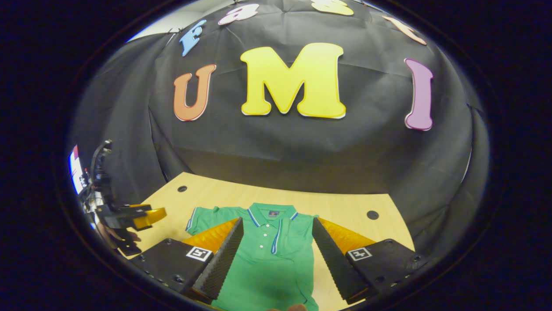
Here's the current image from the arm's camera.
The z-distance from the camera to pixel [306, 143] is 17.5 in.
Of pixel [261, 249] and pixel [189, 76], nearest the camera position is pixel [261, 249].
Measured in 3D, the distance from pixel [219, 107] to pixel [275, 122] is 9.0 in.
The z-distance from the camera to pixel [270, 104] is 16.7 in.
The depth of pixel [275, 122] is 17.5 in.
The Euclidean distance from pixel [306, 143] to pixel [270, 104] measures 7.1 in.
